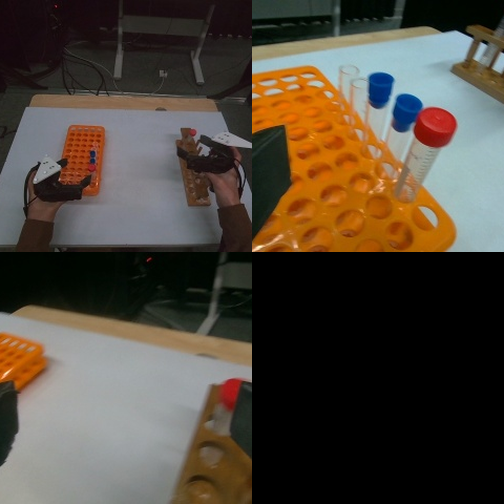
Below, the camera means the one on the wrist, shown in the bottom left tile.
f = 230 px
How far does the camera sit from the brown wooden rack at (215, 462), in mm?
164 millimeters

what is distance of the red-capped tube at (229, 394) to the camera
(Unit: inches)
5.8 inches

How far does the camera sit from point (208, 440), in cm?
17.8 centimeters

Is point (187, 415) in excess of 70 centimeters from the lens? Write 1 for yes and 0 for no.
0

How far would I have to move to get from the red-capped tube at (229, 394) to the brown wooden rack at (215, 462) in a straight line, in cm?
5.2 centimeters

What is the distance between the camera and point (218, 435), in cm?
18.0 centimeters

